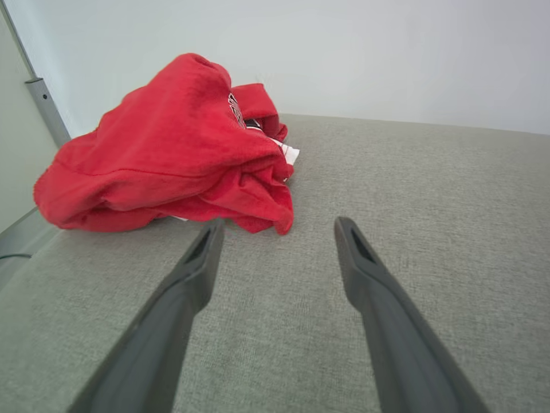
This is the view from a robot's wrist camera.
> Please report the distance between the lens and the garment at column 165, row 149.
Measured from the camera, the garment at column 165, row 149 is 0.173 metres away.
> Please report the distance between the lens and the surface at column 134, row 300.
Measured from the camera, the surface at column 134, row 300 is 0.190 metres away.
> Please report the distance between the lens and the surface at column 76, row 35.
Measured from the camera, the surface at column 76, row 35 is 0.672 metres away.
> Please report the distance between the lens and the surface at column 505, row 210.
Measured from the camera, the surface at column 505, row 210 is 0.225 metres away.
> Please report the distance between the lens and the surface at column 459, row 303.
Measured from the camera, the surface at column 459, row 303 is 0.169 metres away.
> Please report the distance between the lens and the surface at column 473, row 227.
Measured from the camera, the surface at column 473, row 227 is 0.213 metres away.
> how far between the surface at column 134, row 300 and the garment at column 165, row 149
The estimated distance from the garment at column 165, row 149 to the surface at column 134, row 300 is 0.109 metres.
